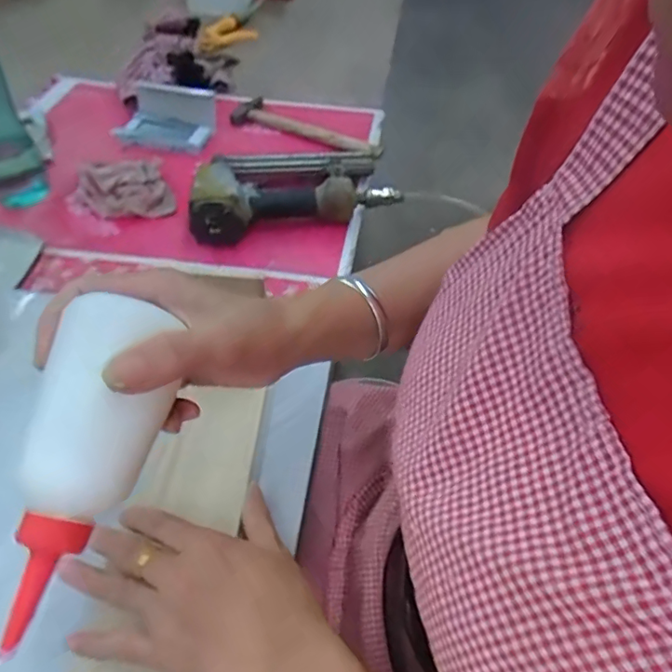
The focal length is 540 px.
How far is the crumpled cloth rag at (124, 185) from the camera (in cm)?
69.3
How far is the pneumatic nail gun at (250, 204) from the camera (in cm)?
66.7
